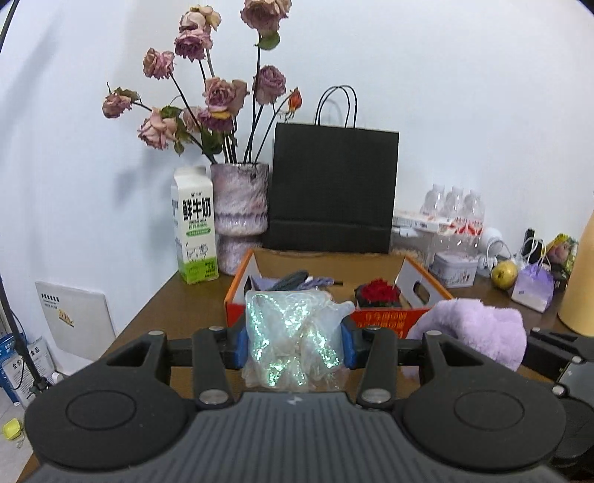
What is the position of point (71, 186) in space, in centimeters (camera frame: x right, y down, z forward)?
(-69.3, -18.7, 63.3)

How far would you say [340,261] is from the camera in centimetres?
55.7

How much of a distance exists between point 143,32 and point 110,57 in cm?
12.5

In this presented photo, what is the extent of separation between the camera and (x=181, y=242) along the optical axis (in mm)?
509

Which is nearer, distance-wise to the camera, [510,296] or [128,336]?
[128,336]

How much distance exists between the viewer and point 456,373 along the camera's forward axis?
6.2cm

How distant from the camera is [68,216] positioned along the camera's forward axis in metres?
0.660

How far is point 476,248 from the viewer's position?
64.2cm

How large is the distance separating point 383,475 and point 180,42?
491mm

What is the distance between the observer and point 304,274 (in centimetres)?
41.4

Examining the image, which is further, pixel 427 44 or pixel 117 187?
pixel 117 187

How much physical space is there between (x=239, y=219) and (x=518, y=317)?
1.625 feet

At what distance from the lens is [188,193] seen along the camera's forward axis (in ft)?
1.604

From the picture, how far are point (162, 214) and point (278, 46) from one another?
52.0cm

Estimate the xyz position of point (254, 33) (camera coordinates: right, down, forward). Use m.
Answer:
(-0.103, -0.526, 0.529)

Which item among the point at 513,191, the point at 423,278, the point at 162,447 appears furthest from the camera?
the point at 513,191

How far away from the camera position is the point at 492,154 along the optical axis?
1.989 ft
